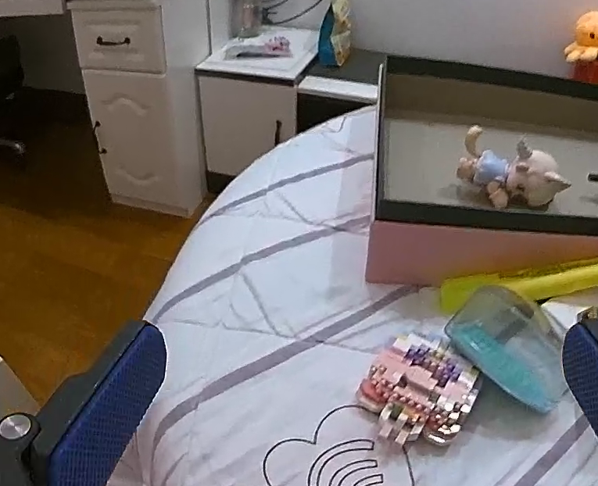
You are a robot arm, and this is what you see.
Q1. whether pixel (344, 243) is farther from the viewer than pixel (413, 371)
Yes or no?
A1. yes

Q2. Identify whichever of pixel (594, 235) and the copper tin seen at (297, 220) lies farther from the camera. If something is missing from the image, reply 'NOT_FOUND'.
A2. NOT_FOUND

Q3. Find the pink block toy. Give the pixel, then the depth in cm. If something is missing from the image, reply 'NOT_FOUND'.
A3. (423, 386), 20.1 cm

